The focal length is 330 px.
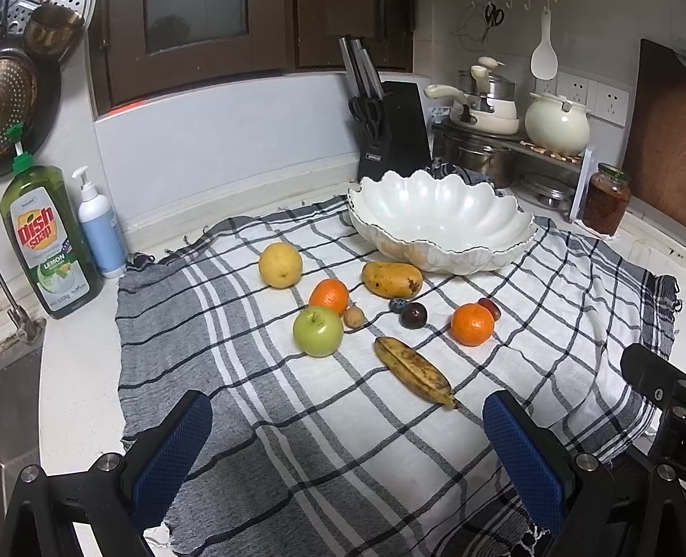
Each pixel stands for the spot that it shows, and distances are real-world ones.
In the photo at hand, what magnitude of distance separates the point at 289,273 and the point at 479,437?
0.27 m

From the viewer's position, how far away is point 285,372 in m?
0.31

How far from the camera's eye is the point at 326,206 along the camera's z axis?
60.6cm

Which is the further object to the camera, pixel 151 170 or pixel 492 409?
pixel 151 170

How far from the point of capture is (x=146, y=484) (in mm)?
58

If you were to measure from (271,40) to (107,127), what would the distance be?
335 mm

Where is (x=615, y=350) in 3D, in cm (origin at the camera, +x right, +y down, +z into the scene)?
(34.1, 8.3, 30.1)

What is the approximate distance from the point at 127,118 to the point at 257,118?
0.797 feet

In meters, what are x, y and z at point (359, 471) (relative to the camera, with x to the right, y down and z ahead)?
(0.012, 0.148, 0.223)

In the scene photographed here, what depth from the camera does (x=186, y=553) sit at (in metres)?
0.15

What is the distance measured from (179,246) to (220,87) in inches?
11.41

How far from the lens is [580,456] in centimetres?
5.9

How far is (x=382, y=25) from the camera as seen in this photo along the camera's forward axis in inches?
25.83

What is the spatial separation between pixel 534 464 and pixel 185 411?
10.0cm

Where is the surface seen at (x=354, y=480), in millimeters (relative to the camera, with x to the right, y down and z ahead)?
(8, 153, 217)

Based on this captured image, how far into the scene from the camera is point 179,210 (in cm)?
53.9

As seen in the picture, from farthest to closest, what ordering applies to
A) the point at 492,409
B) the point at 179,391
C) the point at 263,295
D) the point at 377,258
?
the point at 377,258, the point at 263,295, the point at 179,391, the point at 492,409

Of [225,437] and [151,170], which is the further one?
[151,170]

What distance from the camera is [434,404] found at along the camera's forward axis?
0.27 metres

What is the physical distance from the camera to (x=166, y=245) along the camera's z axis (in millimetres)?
524

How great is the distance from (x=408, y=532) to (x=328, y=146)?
2.264 ft

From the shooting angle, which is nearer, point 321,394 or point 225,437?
point 225,437

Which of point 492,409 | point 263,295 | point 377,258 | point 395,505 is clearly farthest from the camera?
point 377,258
